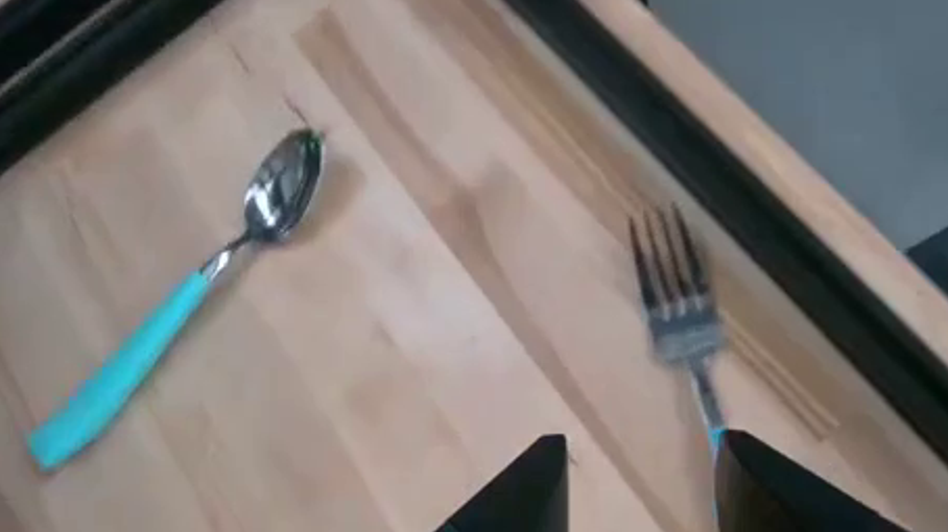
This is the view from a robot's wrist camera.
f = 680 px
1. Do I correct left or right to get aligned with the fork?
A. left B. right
B. right
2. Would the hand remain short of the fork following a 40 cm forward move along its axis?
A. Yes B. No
B. No
